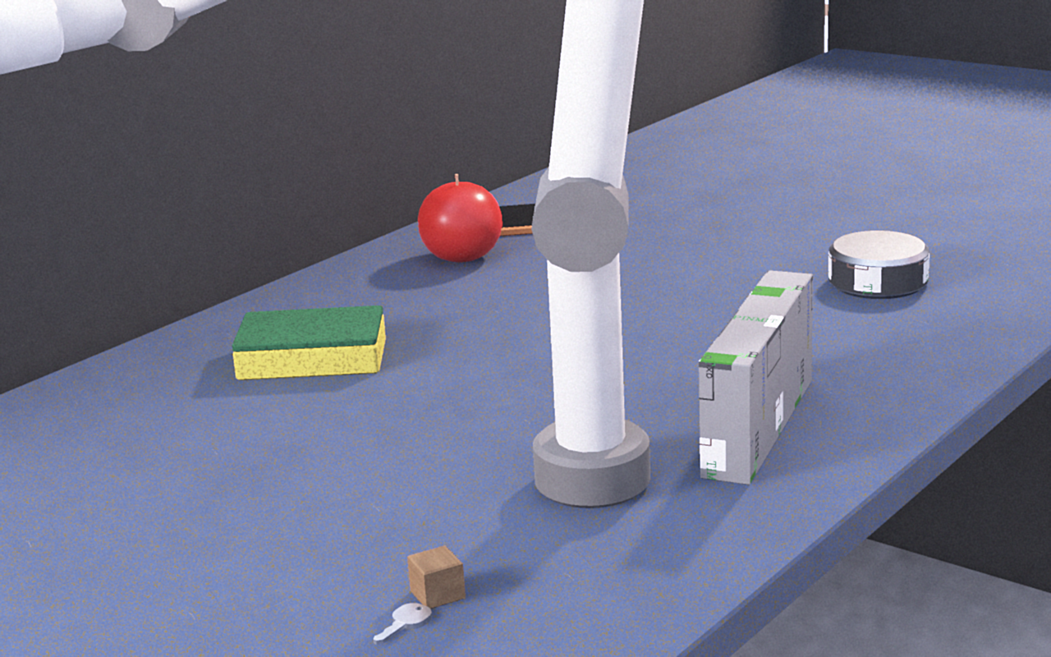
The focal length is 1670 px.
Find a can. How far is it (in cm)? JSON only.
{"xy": [878, 264], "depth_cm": 140.0}
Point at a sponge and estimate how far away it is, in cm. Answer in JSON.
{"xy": [309, 342], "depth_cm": 131.1}
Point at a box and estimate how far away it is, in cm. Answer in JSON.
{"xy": [754, 376], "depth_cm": 109.7}
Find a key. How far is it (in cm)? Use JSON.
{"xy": [406, 620], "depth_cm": 97.1}
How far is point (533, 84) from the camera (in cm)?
182.7
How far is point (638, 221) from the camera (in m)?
1.642
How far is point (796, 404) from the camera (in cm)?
122.3
